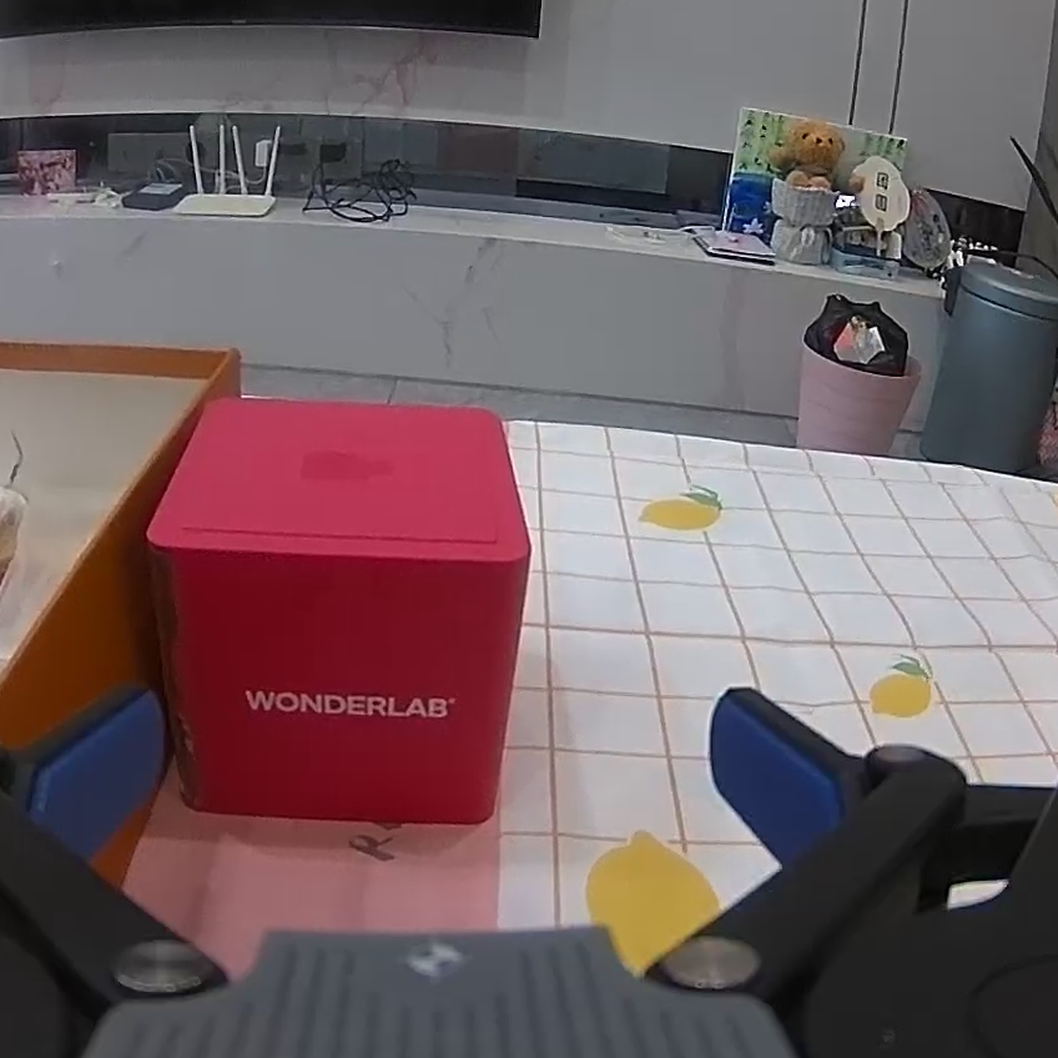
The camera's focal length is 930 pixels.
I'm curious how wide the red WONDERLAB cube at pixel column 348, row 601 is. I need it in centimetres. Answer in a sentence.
Measured across, the red WONDERLAB cube at pixel column 348, row 601 comes to 11.2 centimetres.
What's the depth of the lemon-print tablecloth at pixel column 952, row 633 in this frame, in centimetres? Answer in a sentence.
Looking through the camera, the lemon-print tablecloth at pixel column 952, row 633 is about 43.3 centimetres away.
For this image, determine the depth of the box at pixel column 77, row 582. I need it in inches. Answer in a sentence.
The box at pixel column 77, row 582 lies at roughly 9.7 inches from the camera.
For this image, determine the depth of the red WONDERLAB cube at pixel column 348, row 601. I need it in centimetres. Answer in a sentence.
The red WONDERLAB cube at pixel column 348, row 601 has a depth from the camera of 27.1 centimetres.
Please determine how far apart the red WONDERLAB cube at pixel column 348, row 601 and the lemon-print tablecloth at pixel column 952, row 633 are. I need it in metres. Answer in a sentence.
The straight-line distance between the red WONDERLAB cube at pixel column 348, row 601 and the lemon-print tablecloth at pixel column 952, row 633 is 0.340 metres.
